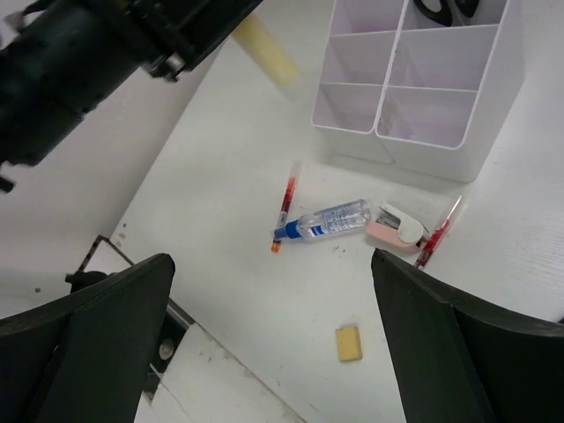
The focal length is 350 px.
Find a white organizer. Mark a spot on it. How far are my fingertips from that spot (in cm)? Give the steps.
Where the fingertips would meet: at (271, 259), depth ≈ 14.9 cm
White organizer: at (418, 92), depth ≈ 34.2 cm
Forward = object depth - fingertip depth = 34.2 - 14.9 = 19.3 cm
Right of the fingertips ≈ 13.8 cm
Down from the fingertips ≈ -13.9 cm
Distance = sqrt(forward^2 + right^2 + down^2) = sqrt(19.3^2 + 13.8^2 + (-13.9)^2) = 27.5 cm
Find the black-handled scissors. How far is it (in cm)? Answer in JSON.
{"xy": [445, 15], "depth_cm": 33.9}
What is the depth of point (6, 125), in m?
0.204
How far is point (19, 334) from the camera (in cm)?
6.6
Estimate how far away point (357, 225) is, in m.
0.402
